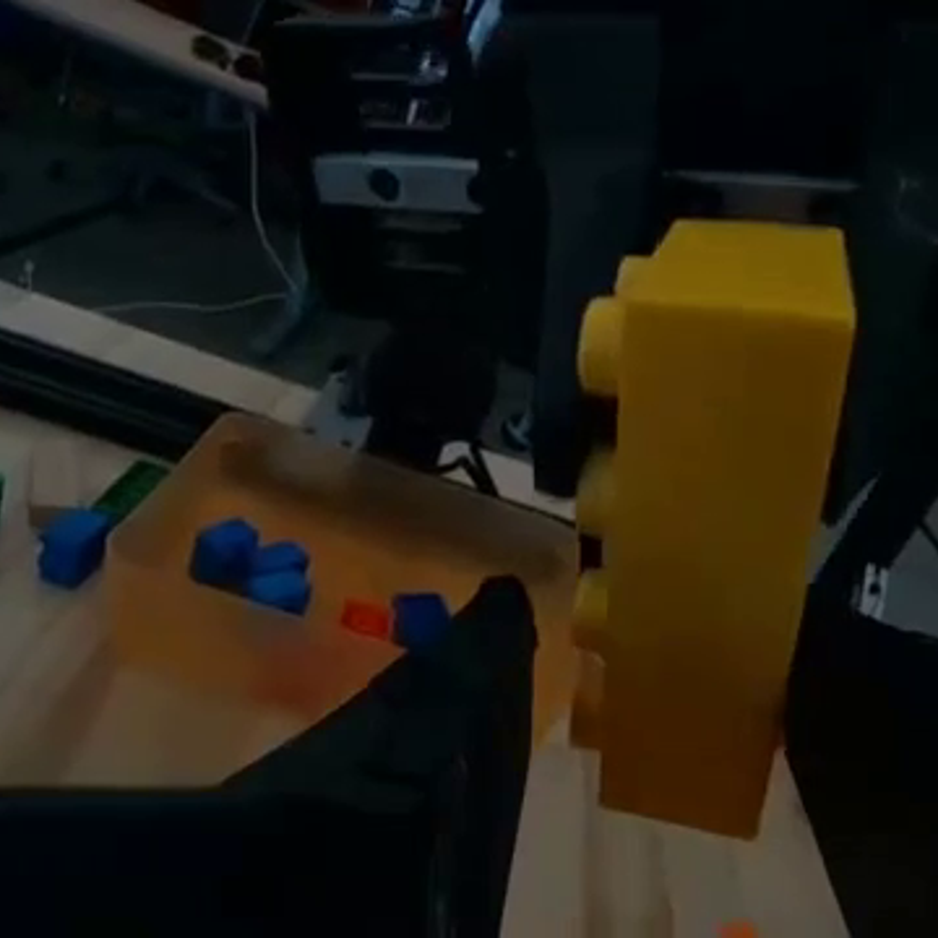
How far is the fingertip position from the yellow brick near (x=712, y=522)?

0.031 metres.

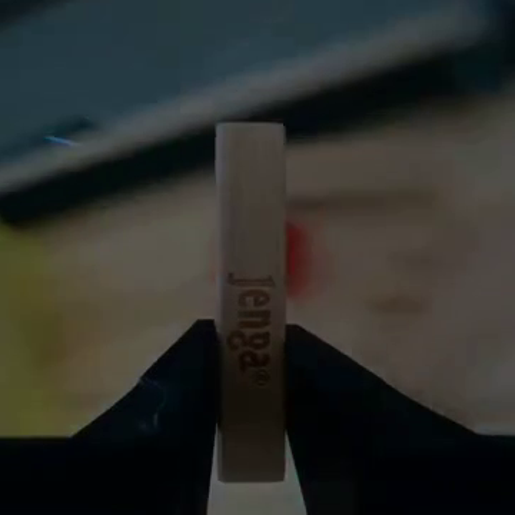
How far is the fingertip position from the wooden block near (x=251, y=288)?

0.018 metres.

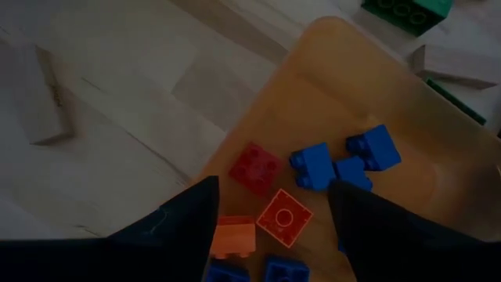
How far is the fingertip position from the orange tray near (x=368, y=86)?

0.132 metres.

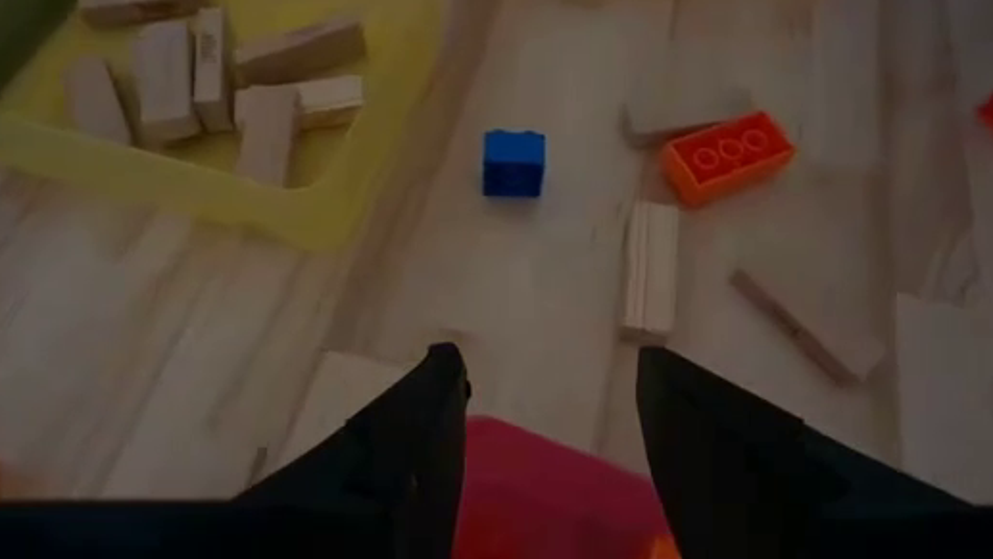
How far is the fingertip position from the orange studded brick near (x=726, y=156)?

0.264 metres.

